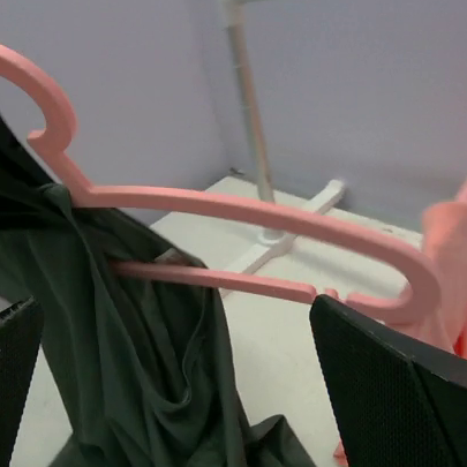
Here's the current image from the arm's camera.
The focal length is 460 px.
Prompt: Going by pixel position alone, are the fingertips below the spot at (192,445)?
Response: No.

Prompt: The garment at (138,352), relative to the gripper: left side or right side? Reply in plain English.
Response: In this image, the garment at (138,352) sits on the gripper's left.

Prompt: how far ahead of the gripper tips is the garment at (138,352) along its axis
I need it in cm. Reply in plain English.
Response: In the pointing direction, the distance still to close between the jaws and the garment at (138,352) is 8cm.

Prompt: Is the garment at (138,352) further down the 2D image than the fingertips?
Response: Yes.

